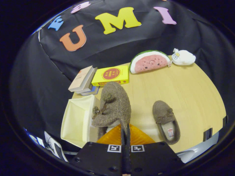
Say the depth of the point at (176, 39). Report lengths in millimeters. 484 mm
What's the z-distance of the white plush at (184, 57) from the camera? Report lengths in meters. 0.354 m
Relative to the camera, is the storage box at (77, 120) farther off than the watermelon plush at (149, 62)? no
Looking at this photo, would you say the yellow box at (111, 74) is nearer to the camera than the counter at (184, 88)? no
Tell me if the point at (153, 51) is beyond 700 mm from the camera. no
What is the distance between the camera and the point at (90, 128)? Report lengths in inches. 8.9 in
